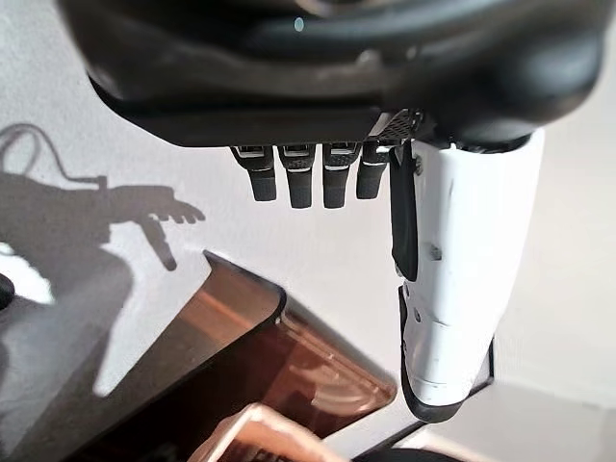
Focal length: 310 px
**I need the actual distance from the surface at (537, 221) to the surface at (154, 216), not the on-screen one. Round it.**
Close to 126 centimeters.

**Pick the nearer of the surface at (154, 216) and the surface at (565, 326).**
The surface at (154, 216), I think.

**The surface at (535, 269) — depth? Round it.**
Estimated at 114 centimeters.

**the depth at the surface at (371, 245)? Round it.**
Around 71 centimeters.

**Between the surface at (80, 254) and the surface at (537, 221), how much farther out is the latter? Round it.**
74 centimeters farther.

